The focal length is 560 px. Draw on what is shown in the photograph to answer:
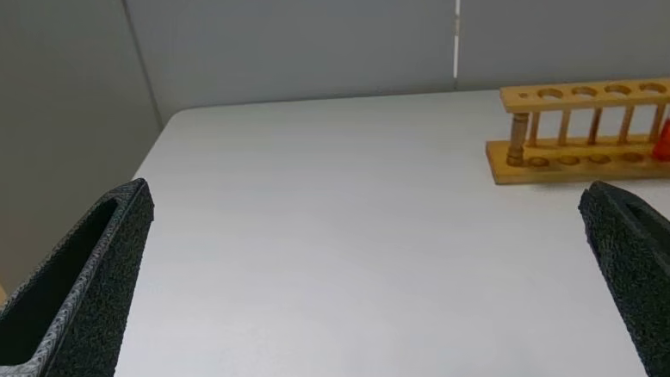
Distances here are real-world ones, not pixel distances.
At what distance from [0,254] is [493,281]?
914 millimetres

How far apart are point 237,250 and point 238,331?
9.6 cm

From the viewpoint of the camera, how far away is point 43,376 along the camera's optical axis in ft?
0.240

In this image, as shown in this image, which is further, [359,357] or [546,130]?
[546,130]

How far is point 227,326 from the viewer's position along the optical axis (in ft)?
1.392

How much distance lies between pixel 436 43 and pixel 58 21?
484 mm

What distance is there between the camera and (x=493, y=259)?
17.99 inches

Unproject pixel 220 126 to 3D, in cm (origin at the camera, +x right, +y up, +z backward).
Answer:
(-14.3, 7.7, -69.8)

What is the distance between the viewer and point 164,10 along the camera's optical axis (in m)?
0.700

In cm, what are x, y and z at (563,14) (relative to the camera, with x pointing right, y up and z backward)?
(28.0, 21.3, -69.4)

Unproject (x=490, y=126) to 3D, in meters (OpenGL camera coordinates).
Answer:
(0.174, 0.069, -0.632)

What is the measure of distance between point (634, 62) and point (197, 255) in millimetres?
591

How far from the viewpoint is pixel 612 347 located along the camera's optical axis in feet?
1.233

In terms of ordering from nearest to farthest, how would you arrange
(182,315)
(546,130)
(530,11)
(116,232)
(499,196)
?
1. (116,232)
2. (182,315)
3. (499,196)
4. (546,130)
5. (530,11)

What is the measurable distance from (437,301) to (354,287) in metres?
0.067

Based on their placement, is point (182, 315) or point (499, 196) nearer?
point (182, 315)

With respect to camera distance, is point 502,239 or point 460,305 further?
point 502,239

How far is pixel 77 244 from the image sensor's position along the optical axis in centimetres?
9.8

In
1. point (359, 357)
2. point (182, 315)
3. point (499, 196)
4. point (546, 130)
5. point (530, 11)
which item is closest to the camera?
point (359, 357)

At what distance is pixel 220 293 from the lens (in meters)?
0.455

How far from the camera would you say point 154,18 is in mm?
706

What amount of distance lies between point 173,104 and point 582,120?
0.525 meters

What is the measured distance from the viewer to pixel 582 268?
440mm
